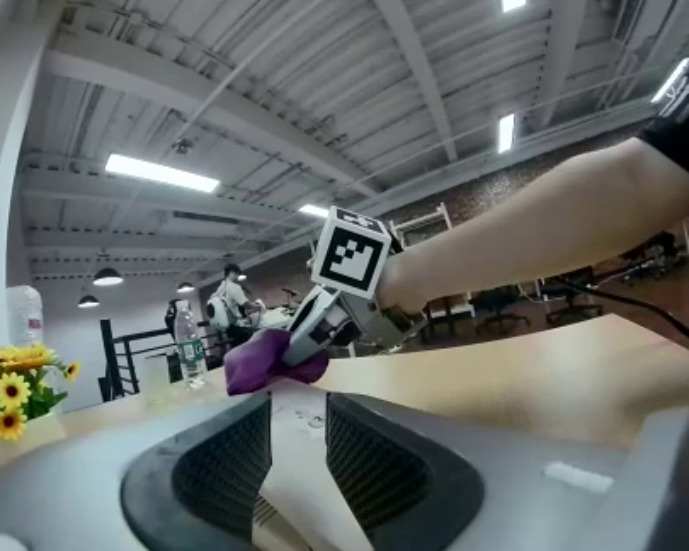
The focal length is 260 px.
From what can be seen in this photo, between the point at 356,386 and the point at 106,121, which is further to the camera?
the point at 106,121

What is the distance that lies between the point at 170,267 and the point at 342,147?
4.298 m

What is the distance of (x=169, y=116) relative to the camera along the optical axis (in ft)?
6.343

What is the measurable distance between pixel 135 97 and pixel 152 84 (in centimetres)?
71.9

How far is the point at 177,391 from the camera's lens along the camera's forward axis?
0.511 meters

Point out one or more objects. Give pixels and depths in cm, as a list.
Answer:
- cloth (266, 361): 27.9 cm

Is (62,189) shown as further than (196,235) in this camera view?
No

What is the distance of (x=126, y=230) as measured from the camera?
3.580 metres

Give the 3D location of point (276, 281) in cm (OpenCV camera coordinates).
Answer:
(-141.0, 12.5, 520.2)

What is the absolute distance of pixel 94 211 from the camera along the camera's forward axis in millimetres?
2761

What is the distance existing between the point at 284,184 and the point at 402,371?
4020 millimetres

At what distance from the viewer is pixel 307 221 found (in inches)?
207.34

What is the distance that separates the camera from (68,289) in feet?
11.070

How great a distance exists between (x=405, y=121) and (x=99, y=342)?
672.1 cm

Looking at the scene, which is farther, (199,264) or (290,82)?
(199,264)

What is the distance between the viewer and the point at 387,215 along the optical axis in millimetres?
5227

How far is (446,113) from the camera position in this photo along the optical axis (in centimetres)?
315.4

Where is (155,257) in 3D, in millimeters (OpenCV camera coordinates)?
(-3984, -397, 4522)
